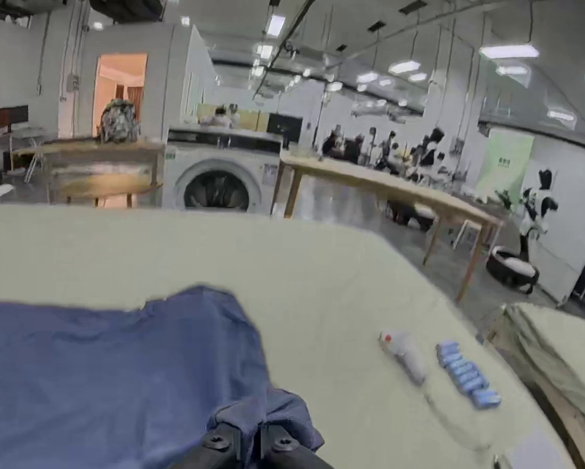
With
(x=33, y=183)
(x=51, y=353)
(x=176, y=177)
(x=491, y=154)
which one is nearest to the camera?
(x=51, y=353)

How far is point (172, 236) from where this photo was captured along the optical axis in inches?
29.37

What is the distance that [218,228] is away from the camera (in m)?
0.86

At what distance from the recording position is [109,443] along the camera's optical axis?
21.5 cm

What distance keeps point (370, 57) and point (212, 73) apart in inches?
174.45

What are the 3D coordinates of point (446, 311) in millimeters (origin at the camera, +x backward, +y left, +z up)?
(-684, -405, -178)

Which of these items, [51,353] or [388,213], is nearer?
[51,353]

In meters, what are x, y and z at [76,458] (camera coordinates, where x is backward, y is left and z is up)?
(-0.183, 0.225, -0.225)

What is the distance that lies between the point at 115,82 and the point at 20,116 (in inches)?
91.41

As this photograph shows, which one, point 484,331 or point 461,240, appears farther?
point 461,240

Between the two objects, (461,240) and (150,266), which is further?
(461,240)

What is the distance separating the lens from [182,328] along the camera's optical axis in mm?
395

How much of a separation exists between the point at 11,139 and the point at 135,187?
4415mm

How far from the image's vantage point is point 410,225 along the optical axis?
13.568 feet

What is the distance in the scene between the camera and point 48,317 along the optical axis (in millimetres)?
346

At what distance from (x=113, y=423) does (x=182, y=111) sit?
6.51m

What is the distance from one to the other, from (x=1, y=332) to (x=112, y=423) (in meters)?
0.27

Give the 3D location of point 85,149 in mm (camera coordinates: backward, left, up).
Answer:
(-1301, 1083, 526)

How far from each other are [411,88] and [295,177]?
7879mm

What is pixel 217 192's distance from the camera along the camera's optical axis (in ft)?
4.97

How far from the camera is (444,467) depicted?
0.27 meters

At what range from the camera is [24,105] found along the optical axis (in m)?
3.52

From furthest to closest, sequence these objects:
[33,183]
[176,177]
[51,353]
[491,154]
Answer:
[491,154] → [33,183] → [176,177] → [51,353]
